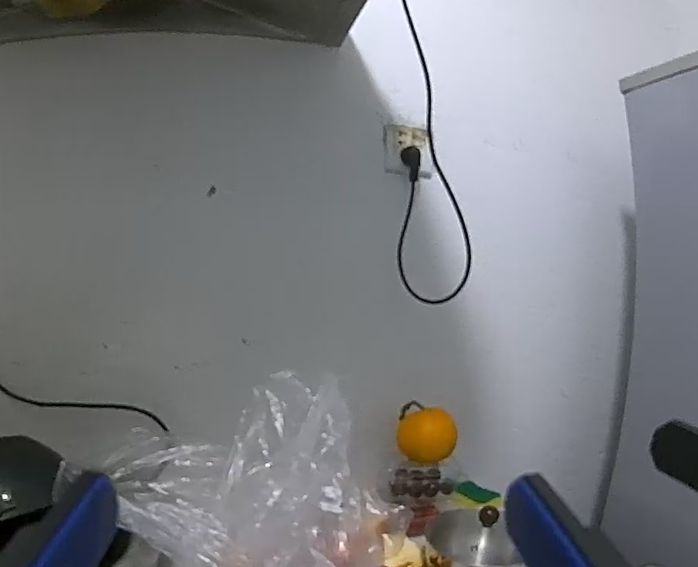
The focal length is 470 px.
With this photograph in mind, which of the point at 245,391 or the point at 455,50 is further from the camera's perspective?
the point at 455,50

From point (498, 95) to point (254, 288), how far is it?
627mm

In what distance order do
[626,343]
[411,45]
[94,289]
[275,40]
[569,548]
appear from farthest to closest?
[626,343] > [411,45] > [275,40] > [94,289] > [569,548]

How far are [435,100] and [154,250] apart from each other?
1.891 ft

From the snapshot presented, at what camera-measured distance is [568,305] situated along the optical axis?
3.009 ft

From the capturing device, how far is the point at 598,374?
3.095ft

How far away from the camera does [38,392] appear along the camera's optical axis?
63.6cm

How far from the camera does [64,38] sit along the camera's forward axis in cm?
65.2

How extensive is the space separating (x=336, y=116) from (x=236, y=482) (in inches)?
24.17

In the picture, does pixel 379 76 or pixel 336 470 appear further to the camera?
pixel 379 76

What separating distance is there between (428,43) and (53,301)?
0.831 m

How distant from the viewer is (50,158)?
2.133 ft

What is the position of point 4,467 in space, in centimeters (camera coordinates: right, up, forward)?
(-41.2, -21.0, 41.7)

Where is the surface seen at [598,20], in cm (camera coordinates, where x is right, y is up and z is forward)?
(67.8, 72.8, 98.9)

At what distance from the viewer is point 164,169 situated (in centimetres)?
70.5

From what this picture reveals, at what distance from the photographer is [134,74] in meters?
0.691

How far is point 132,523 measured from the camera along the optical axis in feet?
1.454

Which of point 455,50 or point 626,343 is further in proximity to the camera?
point 626,343

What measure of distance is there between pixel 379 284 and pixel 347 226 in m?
0.113

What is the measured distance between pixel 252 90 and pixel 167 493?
0.643 m

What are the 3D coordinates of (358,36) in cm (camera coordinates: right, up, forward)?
(2.7, 47.0, 80.2)

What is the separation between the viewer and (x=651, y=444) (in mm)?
134

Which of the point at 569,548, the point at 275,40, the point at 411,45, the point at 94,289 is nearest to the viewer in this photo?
the point at 569,548
